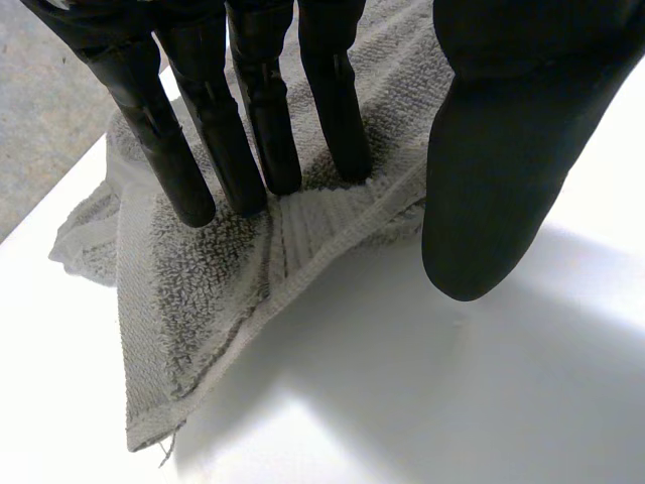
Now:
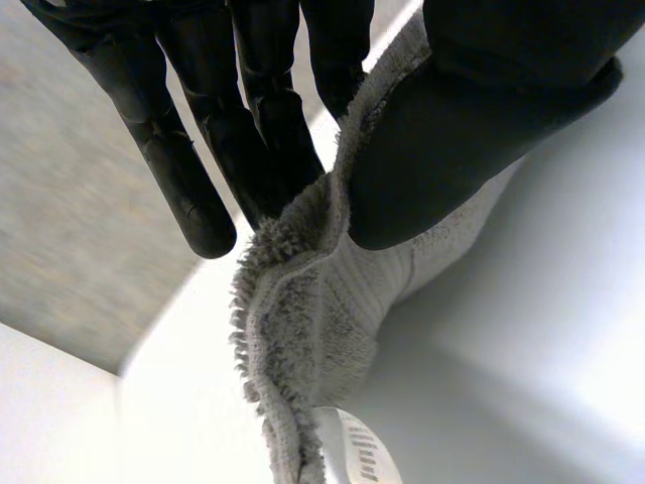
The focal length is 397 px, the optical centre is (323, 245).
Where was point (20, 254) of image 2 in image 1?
out of view
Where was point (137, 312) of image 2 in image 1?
out of view
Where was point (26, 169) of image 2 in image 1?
out of view
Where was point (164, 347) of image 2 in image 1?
[14, 254]
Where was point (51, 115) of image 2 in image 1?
out of view
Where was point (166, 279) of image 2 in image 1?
[28, 178]
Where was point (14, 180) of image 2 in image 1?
out of view
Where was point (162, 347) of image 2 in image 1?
[12, 254]
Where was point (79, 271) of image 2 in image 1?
out of view
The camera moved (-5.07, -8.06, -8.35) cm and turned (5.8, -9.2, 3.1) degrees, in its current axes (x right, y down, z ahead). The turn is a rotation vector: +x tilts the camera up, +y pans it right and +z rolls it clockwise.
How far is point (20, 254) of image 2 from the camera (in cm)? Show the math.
Match in image 1: out of view, so can't triangulate
Depth ≈ 62.3 cm
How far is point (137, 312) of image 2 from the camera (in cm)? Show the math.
Match in image 1: out of view, so can't triangulate
Depth ≈ 72.3 cm
